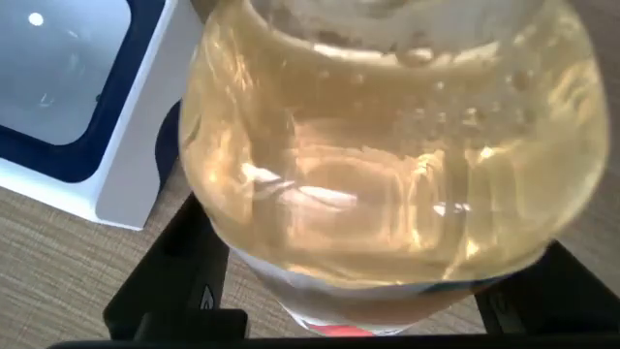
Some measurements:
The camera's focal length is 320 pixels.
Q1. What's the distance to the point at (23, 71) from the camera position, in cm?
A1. 12.7 centimetres

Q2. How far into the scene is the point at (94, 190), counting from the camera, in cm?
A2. 12.2 centimetres

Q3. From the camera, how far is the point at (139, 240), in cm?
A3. 17.2 centimetres

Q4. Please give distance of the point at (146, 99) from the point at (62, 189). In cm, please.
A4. 4.7 centimetres

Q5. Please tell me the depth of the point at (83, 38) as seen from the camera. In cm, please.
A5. 12.8 centimetres

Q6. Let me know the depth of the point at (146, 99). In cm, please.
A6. 13.0 centimetres

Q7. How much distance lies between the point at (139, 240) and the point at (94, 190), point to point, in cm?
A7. 5.9 centimetres

